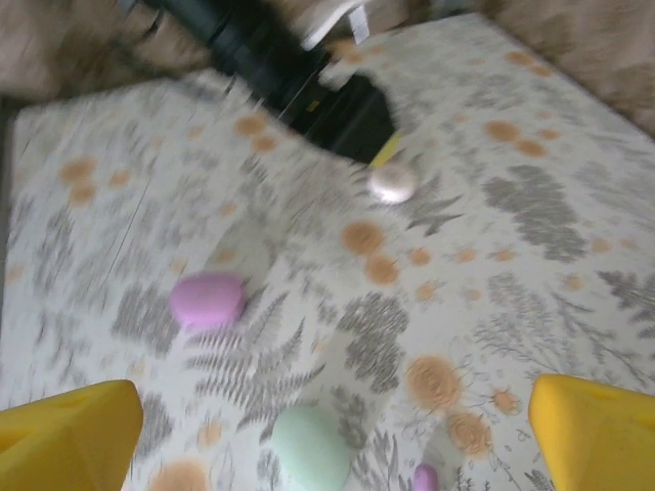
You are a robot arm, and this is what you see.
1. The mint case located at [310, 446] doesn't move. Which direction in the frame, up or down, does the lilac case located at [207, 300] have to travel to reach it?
Down
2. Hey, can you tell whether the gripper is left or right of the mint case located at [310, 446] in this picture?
Right
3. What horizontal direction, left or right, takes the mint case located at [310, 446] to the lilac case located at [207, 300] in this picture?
Left
